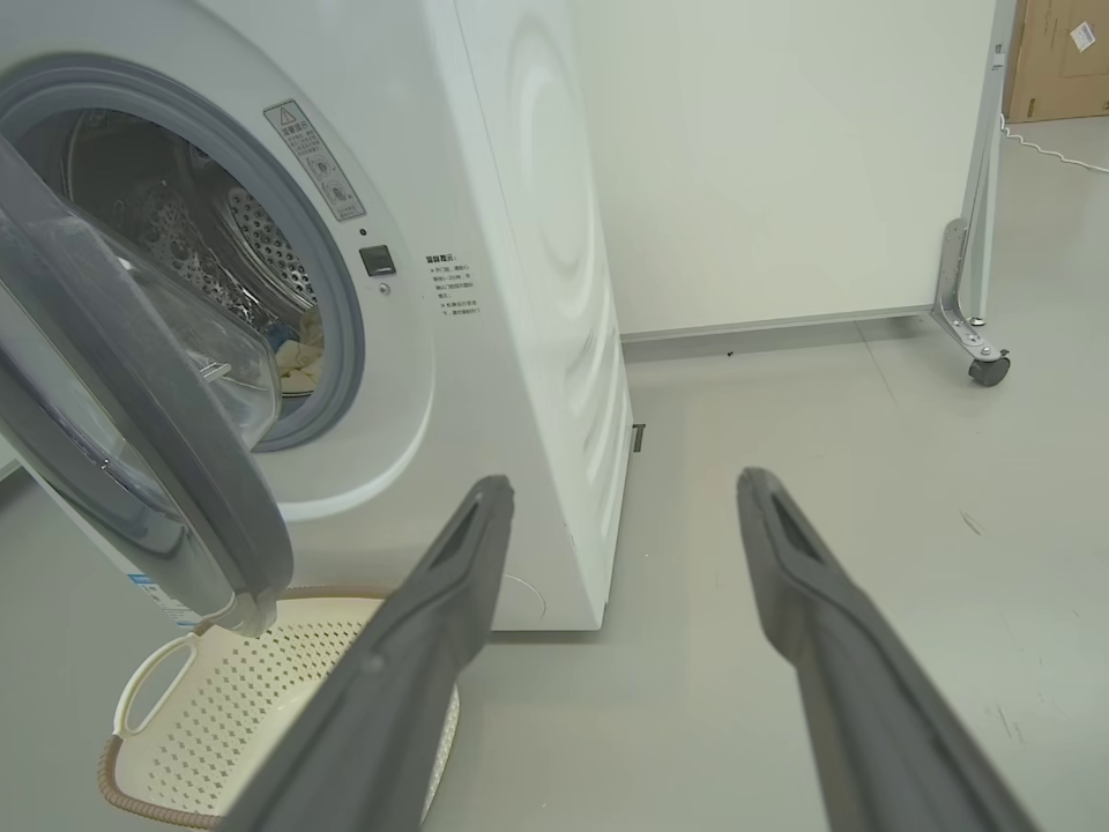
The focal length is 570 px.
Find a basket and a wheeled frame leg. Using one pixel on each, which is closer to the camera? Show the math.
Basket: pixel (179, 760), depth: about 54.4 cm
Wheeled frame leg: pixel (990, 359), depth: about 93.1 cm
Compare the depths: 54.4 < 93.1
Closer to the camera: basket
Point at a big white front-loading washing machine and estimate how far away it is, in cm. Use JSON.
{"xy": [312, 157], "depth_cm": 38.1}
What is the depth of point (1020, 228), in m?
1.488
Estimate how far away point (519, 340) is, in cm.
43.6
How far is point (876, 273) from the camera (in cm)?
104.4
